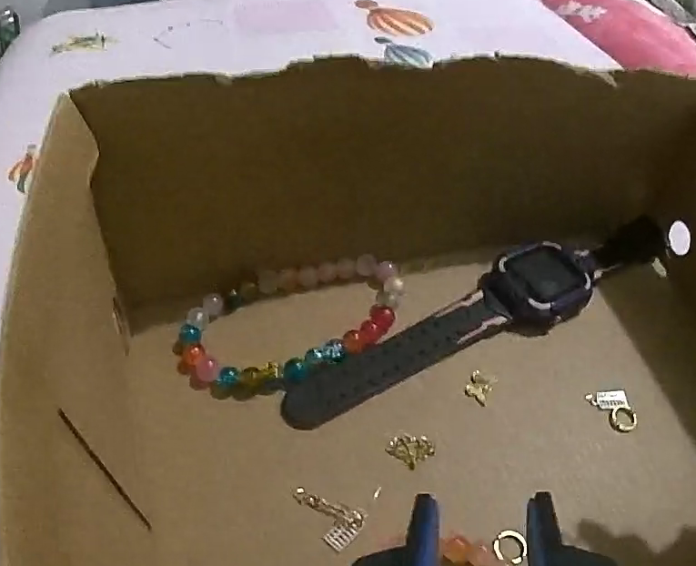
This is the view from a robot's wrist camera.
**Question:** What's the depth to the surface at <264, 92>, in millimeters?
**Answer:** 186 millimeters

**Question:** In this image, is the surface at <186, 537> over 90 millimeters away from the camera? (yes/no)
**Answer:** yes

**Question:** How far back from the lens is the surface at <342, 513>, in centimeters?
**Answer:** 18.7 centimeters

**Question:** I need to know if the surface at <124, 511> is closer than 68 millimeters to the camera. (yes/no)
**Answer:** no

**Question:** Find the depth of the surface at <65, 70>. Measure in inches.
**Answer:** 15.6 inches

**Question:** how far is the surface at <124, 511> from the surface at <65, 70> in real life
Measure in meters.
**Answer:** 0.387 meters

